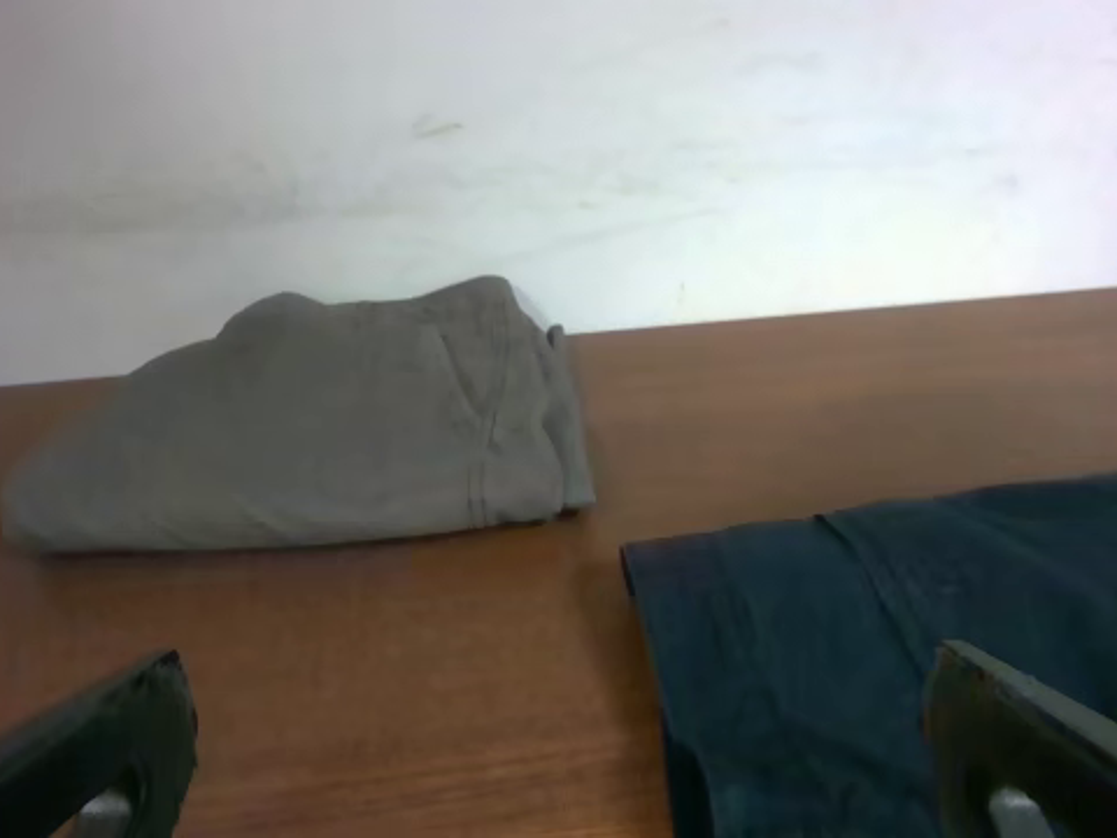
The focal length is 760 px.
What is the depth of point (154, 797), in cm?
8.6
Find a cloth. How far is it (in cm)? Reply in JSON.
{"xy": [361, 420], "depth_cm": 46.1}
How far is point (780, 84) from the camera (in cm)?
55.8
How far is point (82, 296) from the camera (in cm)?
59.0
